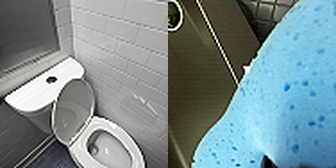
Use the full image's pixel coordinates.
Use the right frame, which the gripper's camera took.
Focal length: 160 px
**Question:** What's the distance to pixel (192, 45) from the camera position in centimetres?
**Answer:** 26.4 cm

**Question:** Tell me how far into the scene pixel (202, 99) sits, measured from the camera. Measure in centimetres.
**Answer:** 27.2 cm

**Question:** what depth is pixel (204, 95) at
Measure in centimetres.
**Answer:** 26.9 cm

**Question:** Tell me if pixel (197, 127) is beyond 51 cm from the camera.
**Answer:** No

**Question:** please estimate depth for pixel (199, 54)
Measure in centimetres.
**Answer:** 26.2 cm

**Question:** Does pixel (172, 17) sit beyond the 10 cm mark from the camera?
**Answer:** Yes

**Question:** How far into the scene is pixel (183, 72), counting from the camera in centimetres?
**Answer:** 28.0 cm

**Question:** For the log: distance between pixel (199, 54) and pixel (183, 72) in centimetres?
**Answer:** 4.9 cm

